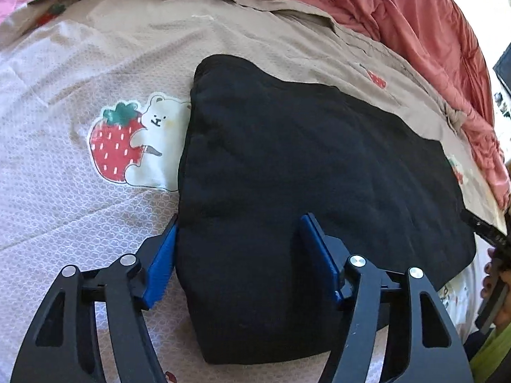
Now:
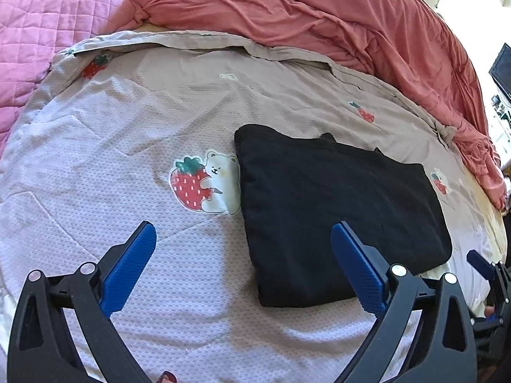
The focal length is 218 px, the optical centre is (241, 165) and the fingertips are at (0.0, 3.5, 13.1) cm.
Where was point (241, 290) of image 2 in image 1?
[175, 331]
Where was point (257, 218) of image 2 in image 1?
[203, 196]
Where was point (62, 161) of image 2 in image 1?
out of view
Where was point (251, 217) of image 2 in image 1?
[192, 195]
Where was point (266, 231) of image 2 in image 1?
[211, 221]
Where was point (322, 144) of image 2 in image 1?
[329, 93]
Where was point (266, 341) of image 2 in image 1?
out of view
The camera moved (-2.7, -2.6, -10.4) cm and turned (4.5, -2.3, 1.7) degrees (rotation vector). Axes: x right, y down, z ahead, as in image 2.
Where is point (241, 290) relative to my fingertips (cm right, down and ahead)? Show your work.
In image 1: (175, 331)
Lens distortion: too large to triangulate
Estimated depth ≈ 18.4 cm
Right of the camera ≈ 0.0 cm
Down from the camera ≈ 11.9 cm
Offset = (right, down, depth) - fingertips = (0.0, 11.9, 18.4) - (0.0, 3.5, 13.1) = (0.0, 8.4, 5.3) cm
Between the fingers? no
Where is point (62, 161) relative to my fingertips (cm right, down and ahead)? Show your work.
In image 1: out of view, so can't triangulate
Estimated depth ≈ 20.7 cm
Right of the camera ≈ -22.7 cm
Down from the camera ≈ -0.6 cm
Offset = (right, down, depth) - fingertips = (-22.7, -0.6, 20.7) - (0.0, 3.5, 13.1) = (-22.7, -4.1, 7.6) cm
Between the fingers? no
